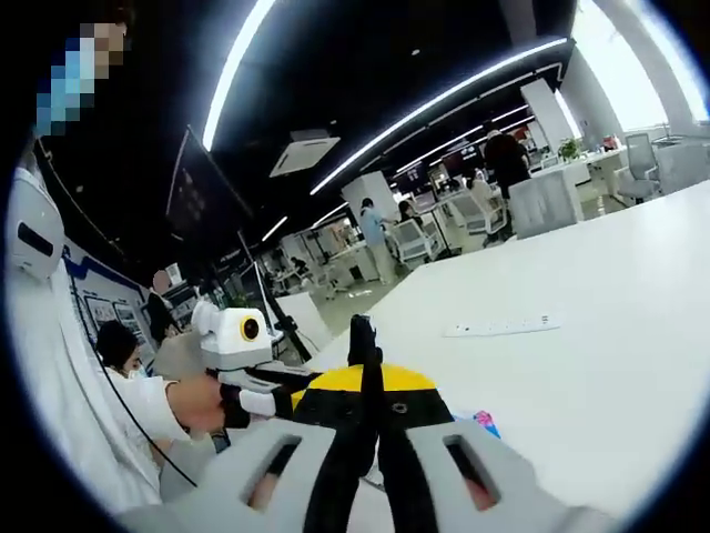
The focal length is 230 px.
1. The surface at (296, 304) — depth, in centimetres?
The depth is 218.4cm.
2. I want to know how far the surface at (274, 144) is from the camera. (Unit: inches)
Roughly 118.2in.
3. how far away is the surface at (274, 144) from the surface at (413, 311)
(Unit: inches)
Approximately 129.1in.
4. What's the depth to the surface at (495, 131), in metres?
The camera is 2.075m from the surface at (495, 131).
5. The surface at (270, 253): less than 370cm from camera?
No.
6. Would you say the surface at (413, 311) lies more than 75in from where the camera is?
No.
